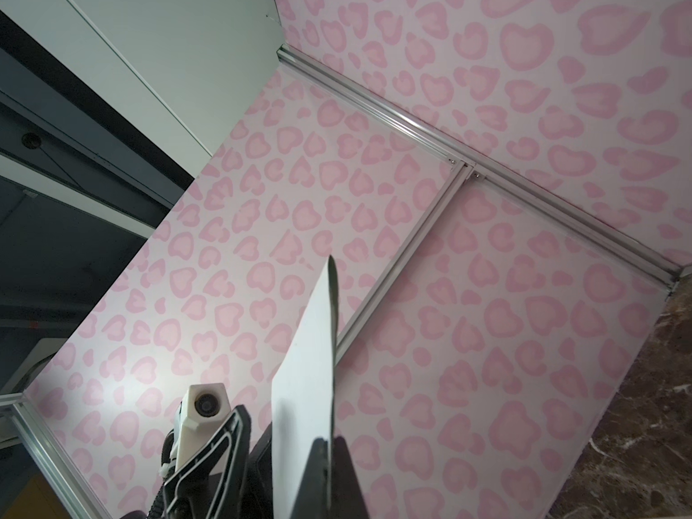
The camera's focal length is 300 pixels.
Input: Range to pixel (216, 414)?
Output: 245 mm
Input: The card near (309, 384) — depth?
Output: 116 mm
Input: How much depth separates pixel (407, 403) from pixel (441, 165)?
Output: 99 mm
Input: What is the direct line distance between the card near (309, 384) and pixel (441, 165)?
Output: 675 mm
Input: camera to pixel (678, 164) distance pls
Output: 443 mm
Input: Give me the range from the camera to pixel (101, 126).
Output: 1951 mm
